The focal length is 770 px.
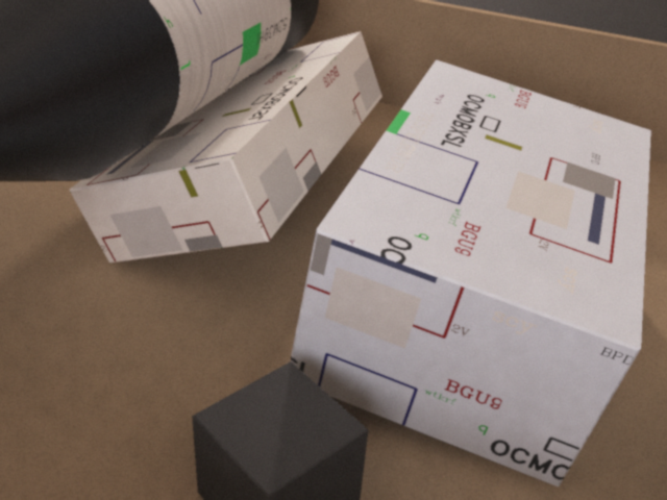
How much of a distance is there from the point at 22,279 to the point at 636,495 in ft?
0.878

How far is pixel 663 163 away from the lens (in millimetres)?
473

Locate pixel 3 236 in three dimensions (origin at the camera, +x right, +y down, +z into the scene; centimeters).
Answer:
(-15.6, -0.6, 37.2)

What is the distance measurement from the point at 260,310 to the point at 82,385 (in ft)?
0.260

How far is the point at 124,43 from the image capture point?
0.900 ft

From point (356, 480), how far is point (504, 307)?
2.91 inches

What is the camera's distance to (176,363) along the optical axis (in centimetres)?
30.9

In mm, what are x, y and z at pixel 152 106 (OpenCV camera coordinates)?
(-68, -54, 292)

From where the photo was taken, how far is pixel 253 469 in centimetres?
22.2

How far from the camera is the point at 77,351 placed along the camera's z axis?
31.2 centimetres

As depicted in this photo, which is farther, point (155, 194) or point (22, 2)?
point (155, 194)

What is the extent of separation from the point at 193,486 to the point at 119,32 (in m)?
0.159

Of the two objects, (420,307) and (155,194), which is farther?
(155,194)

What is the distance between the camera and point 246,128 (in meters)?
0.332

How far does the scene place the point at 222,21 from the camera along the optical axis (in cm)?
33.1

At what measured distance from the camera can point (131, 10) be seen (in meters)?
0.284

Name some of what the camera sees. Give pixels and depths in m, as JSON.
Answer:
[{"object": "cube", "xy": [278, 443], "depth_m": 0.230}, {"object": "box", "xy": [235, 157], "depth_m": 0.305}]
